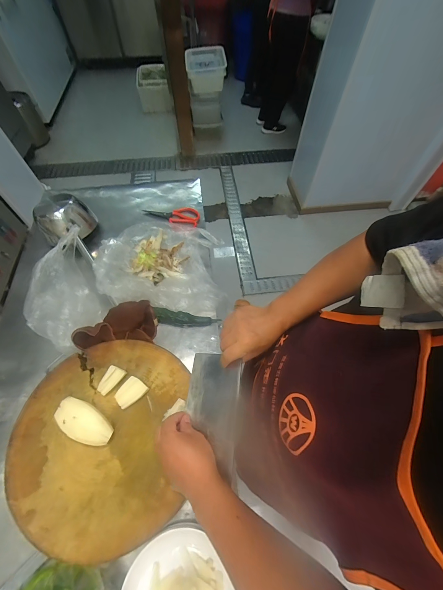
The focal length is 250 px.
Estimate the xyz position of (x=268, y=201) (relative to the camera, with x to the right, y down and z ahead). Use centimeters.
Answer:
(38.9, -77.3, 204.8)

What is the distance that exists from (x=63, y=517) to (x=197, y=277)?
20.60 inches

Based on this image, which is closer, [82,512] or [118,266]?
[82,512]

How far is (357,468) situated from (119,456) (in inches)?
16.55

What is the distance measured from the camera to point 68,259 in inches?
28.43

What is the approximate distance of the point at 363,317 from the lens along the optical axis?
0.882 ft

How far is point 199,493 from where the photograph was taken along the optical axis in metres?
0.339

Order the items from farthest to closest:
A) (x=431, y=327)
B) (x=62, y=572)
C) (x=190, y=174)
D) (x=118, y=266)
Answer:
(x=190, y=174)
(x=118, y=266)
(x=62, y=572)
(x=431, y=327)

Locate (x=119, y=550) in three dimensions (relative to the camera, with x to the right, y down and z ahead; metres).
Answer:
(-0.163, 0.409, 0.399)

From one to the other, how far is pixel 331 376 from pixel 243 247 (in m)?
1.622

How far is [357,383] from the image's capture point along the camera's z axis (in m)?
0.256

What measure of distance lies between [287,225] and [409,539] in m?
2.160

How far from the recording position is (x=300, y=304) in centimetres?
43.5

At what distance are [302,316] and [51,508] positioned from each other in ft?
1.773

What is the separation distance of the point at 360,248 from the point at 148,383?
479mm

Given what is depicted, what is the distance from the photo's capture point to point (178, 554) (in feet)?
1.423

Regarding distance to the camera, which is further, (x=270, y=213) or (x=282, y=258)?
(x=282, y=258)

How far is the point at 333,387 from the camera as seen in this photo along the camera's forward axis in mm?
280

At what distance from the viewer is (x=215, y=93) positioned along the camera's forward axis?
6.672 feet

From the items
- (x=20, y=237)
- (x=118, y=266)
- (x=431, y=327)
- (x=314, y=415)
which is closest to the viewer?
(x=431, y=327)

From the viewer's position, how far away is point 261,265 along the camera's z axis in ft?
8.283

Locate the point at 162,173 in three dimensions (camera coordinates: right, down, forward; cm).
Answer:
(-56.3, -116.5, 238.5)

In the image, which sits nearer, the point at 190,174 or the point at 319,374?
the point at 319,374
